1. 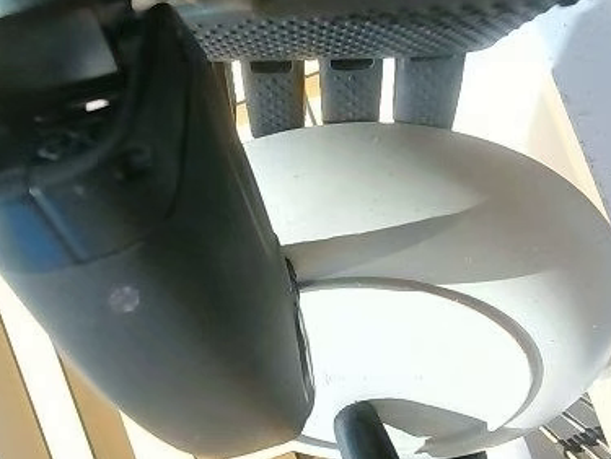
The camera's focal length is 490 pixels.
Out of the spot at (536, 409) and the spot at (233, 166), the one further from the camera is the spot at (536, 409).
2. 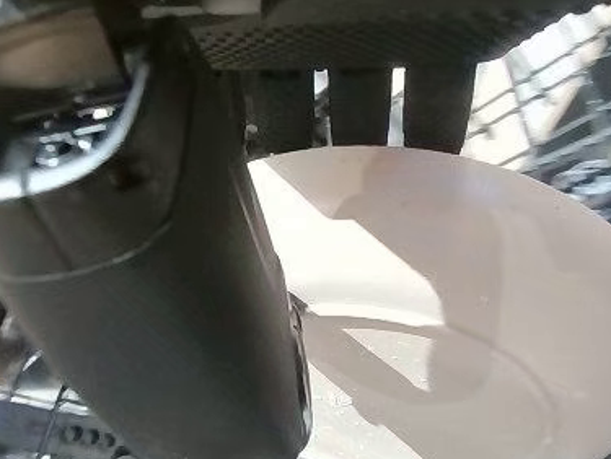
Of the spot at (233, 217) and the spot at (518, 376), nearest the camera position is the spot at (233, 217).
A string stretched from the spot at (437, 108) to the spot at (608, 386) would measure 0.089 metres.
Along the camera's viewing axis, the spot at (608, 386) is 0.131 metres out.
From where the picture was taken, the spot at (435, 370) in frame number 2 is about 0.137 metres away.
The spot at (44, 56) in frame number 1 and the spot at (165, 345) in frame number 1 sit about 0.036 metres from each other.
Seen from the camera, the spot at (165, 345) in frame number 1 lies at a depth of 0.064 metres.
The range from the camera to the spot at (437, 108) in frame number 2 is 0.115 metres.
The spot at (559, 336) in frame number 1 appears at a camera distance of 0.134 metres.
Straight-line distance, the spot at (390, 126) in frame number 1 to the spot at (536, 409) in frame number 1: 0.105 metres.
